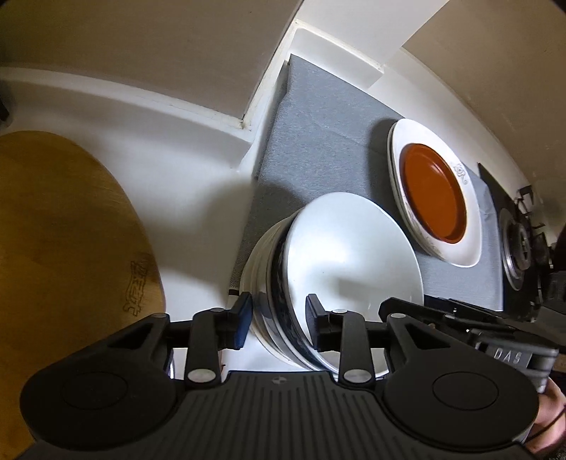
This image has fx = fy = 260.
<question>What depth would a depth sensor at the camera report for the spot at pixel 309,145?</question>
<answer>0.277m from the camera.</answer>
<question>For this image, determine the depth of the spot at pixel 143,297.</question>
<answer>I'd estimate 0.184m.</answer>
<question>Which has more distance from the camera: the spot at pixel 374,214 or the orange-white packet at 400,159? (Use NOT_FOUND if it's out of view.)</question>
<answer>NOT_FOUND</answer>
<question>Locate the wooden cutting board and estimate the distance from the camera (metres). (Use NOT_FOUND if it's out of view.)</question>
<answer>64,241, 0.165m</answer>
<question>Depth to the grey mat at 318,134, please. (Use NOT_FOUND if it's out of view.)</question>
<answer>About 0.286m from the camera.</answer>
